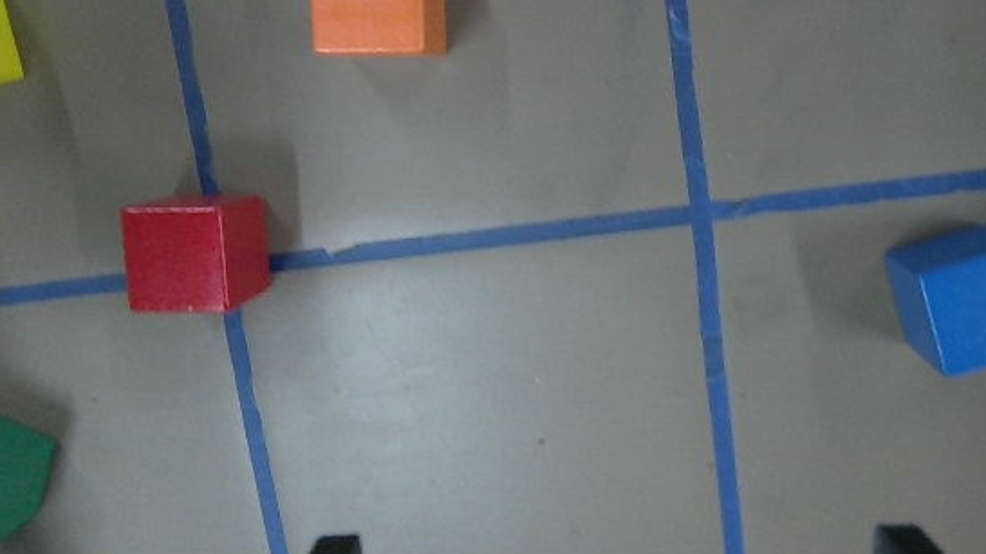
<question>Which direction, left or right, must x grow across the image so that the green cube at pixel x=11, y=457 gets a smaller x than the blue block at pixel x=970, y=298?</question>
<answer>right</answer>
<question>To bring the green cube at pixel x=11, y=457 within the gripper's grasp, should the gripper travel toward the camera image's left side?</question>
<answer>yes</answer>
<question>If a pan meant to centre the red block at pixel x=195, y=249 went the right way but far too far, which edge of the view would the red block at pixel x=195, y=249 drift toward, right or left?</question>
<answer>right</answer>
<question>Should someone push the blue block at pixel x=970, y=298 rightward, as the camera sees it, to bring it within the gripper's reach?</question>
<answer>no</answer>
<question>Taking the red block at pixel x=195, y=249 as zero, is the gripper's sideways error toward the camera's right or left?</question>
<answer>right</answer>
